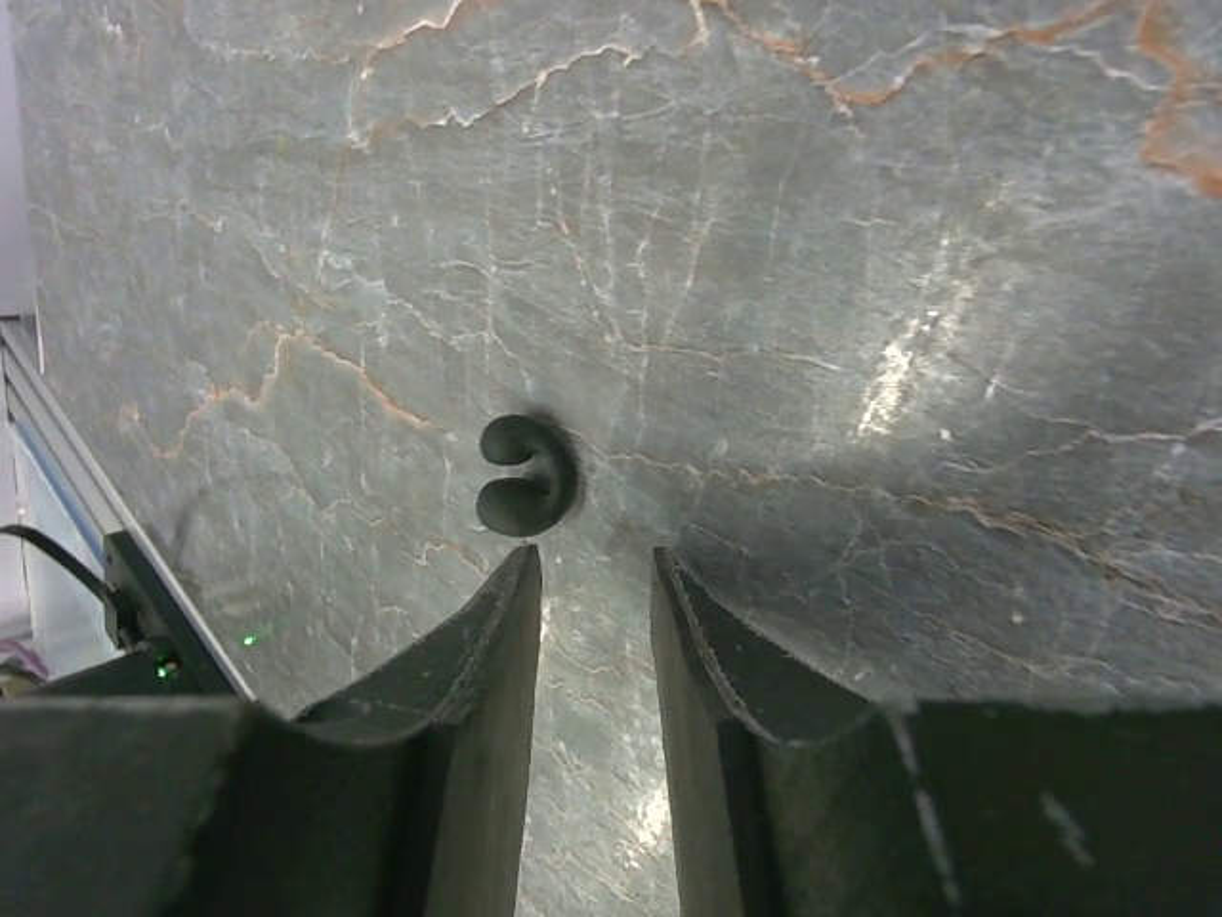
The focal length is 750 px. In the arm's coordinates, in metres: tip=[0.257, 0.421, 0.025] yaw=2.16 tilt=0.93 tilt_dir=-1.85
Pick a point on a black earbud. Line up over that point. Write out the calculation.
Black earbud: at (520, 507)
Spot straight below the gripper: (635, 550)
Error right in the image ≈ -0.026 m
Error up in the image ≈ 0.006 m
Image right, in the arm's axes = (cos(yaw), sin(yaw)) = (cos(2.16), sin(2.16)) = (-0.556, 0.831)
Image up, in the arm's axes = (-sin(yaw), cos(yaw)) = (-0.831, -0.556)
Move = error right · image right + error up · image up = -0.026 · (-0.556, 0.831) + 0.006 · (-0.831, -0.556) = (0.009, -0.025) m
Goal = tip + move = (0.257, 0.421) + (0.009, -0.025) = (0.266, 0.396) m
Distance to move = √(0.009² + (-0.025)²) = 0.027 m
Lined up to begin with (within 0.02 m)? 0.027 ≥ 0.02, so no
